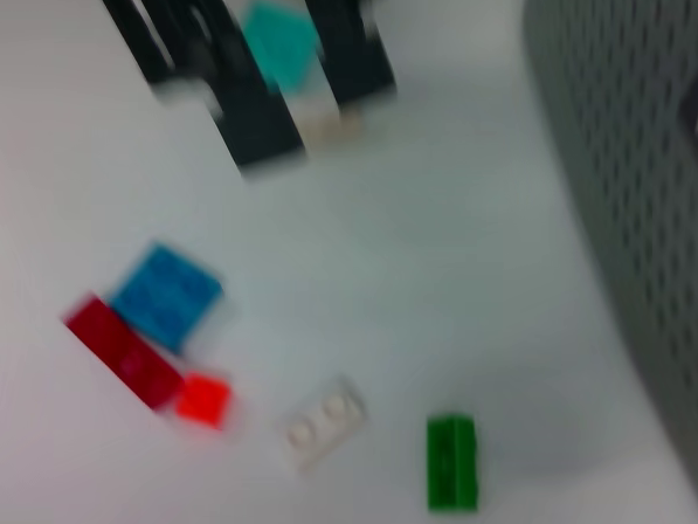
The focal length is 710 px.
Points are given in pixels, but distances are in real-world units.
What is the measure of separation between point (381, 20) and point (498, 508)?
0.726 ft

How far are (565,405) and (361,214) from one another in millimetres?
111

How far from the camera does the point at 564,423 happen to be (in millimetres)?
266

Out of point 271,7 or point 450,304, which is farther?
point 271,7

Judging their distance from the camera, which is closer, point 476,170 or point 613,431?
point 613,431

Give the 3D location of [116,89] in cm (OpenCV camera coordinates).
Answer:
(-10.3, -7.7, 31.9)

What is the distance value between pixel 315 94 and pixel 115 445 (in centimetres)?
16.7

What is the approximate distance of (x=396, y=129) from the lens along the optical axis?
31.4cm

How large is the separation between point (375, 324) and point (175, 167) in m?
0.110

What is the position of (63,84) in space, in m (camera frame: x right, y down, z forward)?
(-0.126, -0.079, 0.320)

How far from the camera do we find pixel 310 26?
1.049ft

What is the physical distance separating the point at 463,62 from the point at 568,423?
16.7 centimetres

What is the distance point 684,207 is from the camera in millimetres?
210

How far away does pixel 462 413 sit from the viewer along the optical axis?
0.267 metres

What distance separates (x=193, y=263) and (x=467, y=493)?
0.138 metres

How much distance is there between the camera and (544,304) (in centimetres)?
28.4

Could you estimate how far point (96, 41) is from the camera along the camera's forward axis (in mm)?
328

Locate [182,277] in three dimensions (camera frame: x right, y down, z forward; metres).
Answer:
(-0.064, 0.006, 0.276)

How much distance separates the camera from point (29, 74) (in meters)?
0.321

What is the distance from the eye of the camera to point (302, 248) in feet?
0.957

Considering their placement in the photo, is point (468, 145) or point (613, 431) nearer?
point (613, 431)

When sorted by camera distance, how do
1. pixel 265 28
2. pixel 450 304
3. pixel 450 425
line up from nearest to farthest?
1. pixel 450 425
2. pixel 450 304
3. pixel 265 28

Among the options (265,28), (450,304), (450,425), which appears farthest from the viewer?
(265,28)
